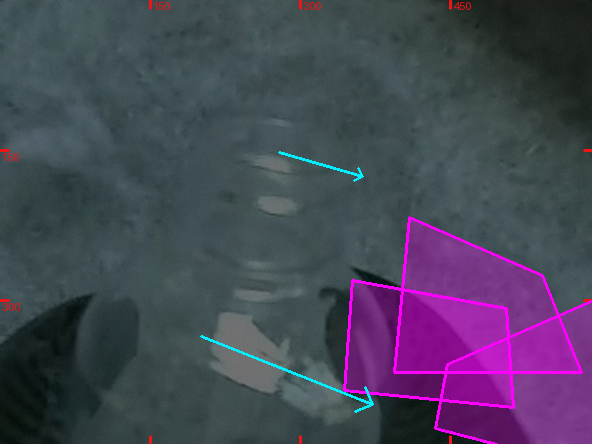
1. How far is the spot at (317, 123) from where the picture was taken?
Approx. 0.14 m
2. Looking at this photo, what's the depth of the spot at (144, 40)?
Approx. 0.13 m
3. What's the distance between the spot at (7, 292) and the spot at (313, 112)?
Approx. 0.06 m
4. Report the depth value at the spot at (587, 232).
Approx. 0.15 m
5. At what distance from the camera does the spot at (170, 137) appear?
Approx. 0.14 m
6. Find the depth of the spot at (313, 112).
Approx. 0.14 m
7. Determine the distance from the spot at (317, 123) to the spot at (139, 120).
Approx. 0.03 m
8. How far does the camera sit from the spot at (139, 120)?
Approx. 0.14 m
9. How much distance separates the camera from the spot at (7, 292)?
Approx. 0.14 m
